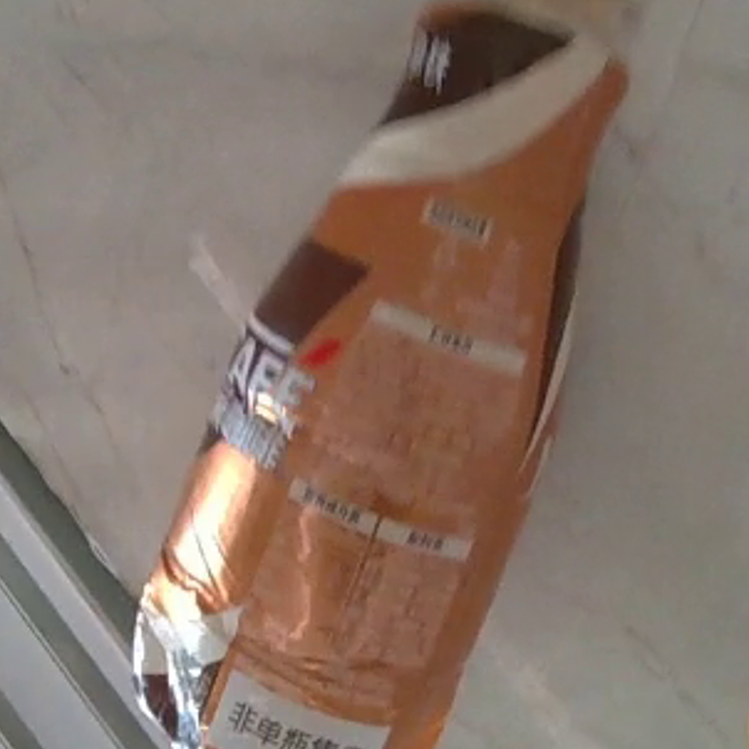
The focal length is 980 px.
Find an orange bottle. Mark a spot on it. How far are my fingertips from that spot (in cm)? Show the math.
Where the fingertips would meet: pixel (291, 695), depth ~ 9.3 cm
Orange bottle: pixel (355, 497), depth ~ 15.1 cm
Ahead = object depth - fingertip depth = 15.1 - 9.3 = 5.8 cm
Right of the fingertips ~ 1.1 cm
Down from the fingertips ~ -0.9 cm
Straight-line distance = sqrt(ahead**2 + right**2 + down**2) = sqrt(5.8**2 + 1.1**2 + (-0.9)**2) = 6.0 cm
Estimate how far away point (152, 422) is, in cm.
22.5
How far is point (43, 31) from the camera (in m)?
0.218
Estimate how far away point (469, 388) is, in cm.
15.1
